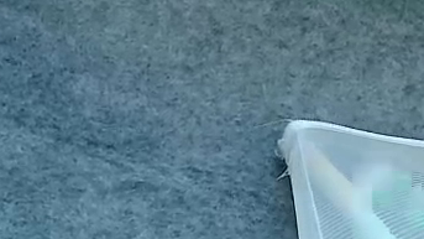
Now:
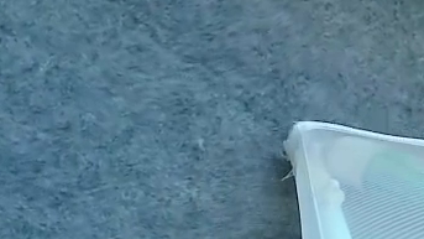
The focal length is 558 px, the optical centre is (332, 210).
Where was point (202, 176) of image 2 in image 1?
out of view
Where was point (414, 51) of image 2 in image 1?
[180, 7]
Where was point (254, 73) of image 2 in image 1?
[16, 84]
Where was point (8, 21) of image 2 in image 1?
out of view
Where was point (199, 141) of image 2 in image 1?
out of view
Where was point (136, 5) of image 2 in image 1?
out of view
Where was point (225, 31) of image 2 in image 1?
out of view
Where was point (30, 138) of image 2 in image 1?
out of view
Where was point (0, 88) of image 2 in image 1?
out of view
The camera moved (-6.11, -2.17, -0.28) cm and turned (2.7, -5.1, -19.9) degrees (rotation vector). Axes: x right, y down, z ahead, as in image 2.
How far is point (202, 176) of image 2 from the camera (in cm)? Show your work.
In image 1: out of view, so can't triangulate
Depth by eye ≈ 27.4 cm
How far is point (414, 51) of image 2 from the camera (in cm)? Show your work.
In image 1: (180, 7)
Lens distortion: small
Without the rotation = (180, 7) rotated by (-2.7, 5.1, 19.9) degrees = (304, 9)
Shift in x = 304 − 414 = -110 px
Pixels from centre = 304 − 332 = -28 px
Depth = (focal length × move right − pixels from centre × move ahead) / shift = (558 × (-6.11) − (-28) × (-0.28)) / (-110) = (-3409.38 − 7.84) / (-110) = -3417.22 / (-110) = 31.1 cm
